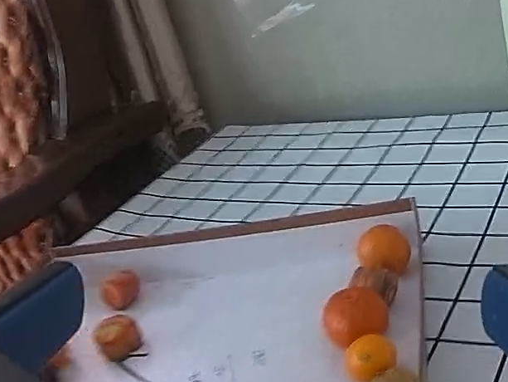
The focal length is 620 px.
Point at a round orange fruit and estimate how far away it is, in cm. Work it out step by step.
Location: (370, 355)
Edge pixels: (346, 370), (392, 342)
Span in pixels = √((392 − 346)² + (370 − 342)²) = 54 px
True span ≈ 3.1 cm
Distance from the camera = focal length × true span ÷ span in pixels = 620 × 3.1 ÷ 54 = 35.6 cm
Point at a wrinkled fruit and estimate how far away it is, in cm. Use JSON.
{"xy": [117, 336], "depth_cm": 42.4}
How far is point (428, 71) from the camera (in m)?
0.719
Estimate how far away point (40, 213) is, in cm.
67.6
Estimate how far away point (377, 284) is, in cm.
39.5
